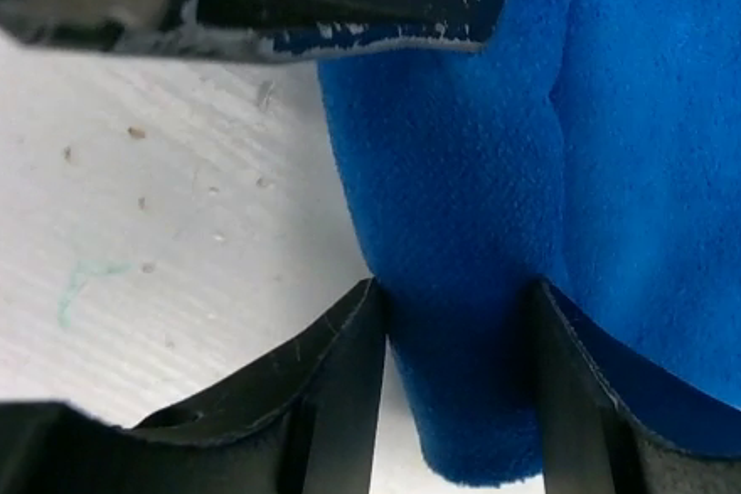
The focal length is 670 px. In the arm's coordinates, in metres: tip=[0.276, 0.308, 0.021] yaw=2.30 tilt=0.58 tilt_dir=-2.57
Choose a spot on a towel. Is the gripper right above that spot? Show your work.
Towel: at (718, 88)
Going straight down, the gripper lands at: (455, 296)
Gap right in the picture: about 0.060 m
Gap up in the picture: about 0.044 m
Picture right, in the arm's axes = (cos(yaw), sin(yaw)) = (cos(2.30), sin(2.30)) = (-0.666, 0.746)
Picture up, in the arm's axes = (-sin(yaw), cos(yaw)) = (-0.746, -0.666)
Move = gap right * picture right + gap up * picture up = 0.060 * (-0.666, 0.746) + 0.044 * (-0.746, -0.666) = (-0.073, 0.015) m
New position = tip + move = (0.276, 0.308) + (-0.073, 0.015) = (0.203, 0.323) m
Length of the move = sqrt((-0.073)^2 + 0.015^2) = 0.075 m
Lined up (within 0.02 m)? 0.075 >= 0.02, so no
